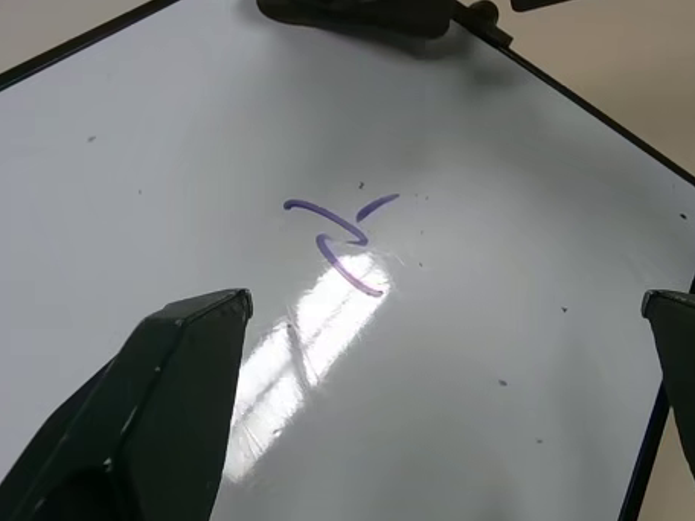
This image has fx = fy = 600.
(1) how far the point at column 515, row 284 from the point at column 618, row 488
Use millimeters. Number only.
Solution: 62
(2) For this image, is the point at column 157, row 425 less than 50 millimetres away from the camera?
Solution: No
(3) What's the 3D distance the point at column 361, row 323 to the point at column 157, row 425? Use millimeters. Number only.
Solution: 98
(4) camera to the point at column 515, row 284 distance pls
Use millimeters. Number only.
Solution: 178
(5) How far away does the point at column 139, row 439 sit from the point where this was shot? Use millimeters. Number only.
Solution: 65
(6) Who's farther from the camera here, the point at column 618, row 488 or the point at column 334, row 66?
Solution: point at column 334, row 66
